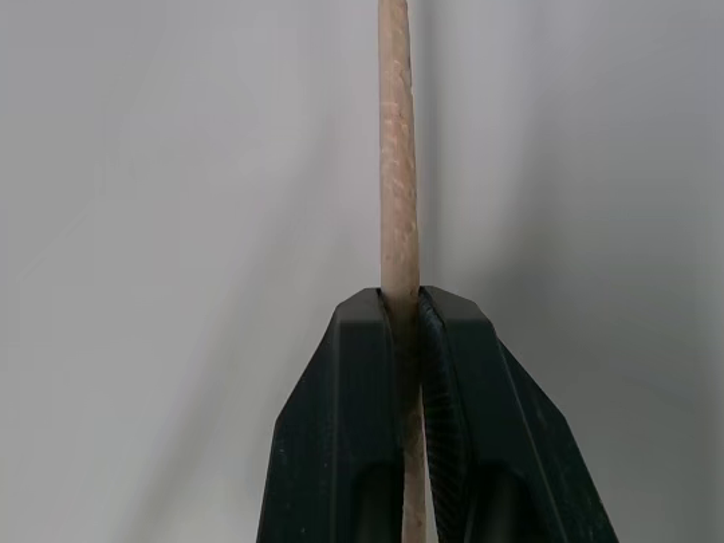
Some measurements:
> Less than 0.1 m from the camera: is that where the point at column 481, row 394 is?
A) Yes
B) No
A
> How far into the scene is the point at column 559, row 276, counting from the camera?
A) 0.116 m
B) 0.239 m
A
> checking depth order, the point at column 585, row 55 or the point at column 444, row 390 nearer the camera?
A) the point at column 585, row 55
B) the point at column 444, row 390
B
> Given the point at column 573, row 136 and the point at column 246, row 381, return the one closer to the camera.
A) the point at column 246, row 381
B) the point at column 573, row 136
A
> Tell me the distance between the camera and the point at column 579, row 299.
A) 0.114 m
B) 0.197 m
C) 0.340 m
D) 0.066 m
A
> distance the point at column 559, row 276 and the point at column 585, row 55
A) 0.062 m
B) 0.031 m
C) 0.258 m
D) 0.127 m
A
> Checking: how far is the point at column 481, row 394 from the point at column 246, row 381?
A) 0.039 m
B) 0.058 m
B
